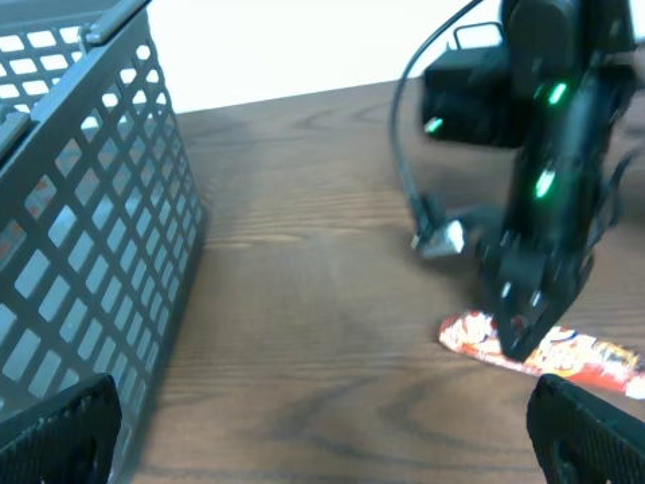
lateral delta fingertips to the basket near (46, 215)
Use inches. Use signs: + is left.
6.0
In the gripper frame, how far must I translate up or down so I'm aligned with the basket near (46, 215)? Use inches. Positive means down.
0.8
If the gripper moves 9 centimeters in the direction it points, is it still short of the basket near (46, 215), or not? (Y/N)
Y.
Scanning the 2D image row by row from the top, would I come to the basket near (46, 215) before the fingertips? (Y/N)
Y.
